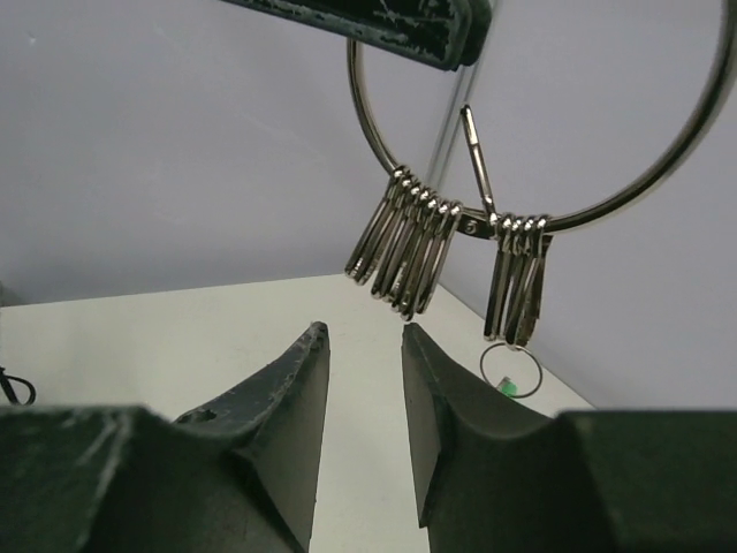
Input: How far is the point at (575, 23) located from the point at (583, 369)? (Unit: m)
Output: 0.532 meters
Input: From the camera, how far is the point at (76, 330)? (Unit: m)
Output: 0.549 meters
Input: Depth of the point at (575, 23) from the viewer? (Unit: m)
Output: 0.671 meters
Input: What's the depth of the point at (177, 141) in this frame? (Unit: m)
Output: 0.627 meters
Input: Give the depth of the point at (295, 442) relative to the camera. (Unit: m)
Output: 0.080 meters
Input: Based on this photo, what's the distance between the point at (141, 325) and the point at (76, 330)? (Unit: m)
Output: 0.072 meters
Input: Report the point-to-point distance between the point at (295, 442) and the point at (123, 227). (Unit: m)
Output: 0.672 meters
